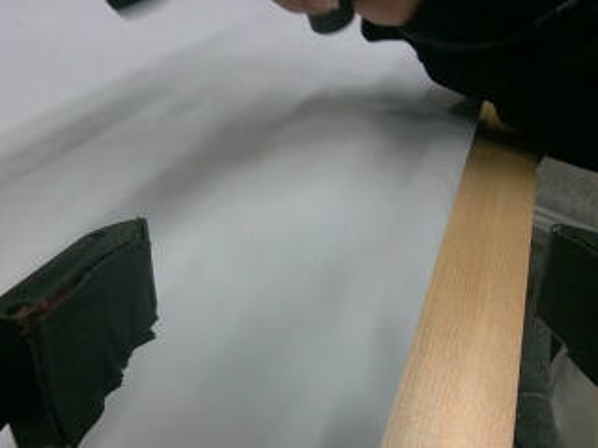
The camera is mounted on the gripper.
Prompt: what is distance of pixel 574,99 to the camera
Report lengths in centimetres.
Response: ~24.6 cm

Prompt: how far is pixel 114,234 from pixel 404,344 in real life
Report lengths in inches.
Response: ~5.0 in

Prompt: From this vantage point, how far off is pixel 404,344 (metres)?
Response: ~0.166 m

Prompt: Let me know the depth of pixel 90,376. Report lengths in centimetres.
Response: ~6.8 cm

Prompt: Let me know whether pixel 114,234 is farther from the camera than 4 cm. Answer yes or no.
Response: Yes

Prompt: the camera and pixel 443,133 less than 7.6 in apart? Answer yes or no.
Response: No

